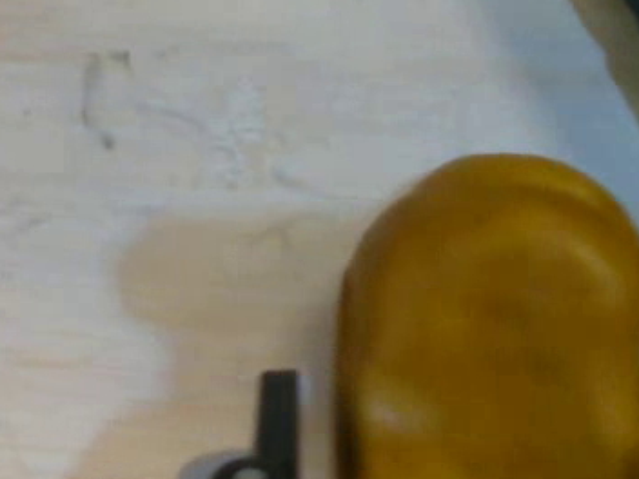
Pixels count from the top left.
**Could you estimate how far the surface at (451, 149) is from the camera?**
About 8.9 inches from the camera.

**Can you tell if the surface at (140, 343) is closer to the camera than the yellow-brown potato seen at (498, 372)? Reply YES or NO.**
NO

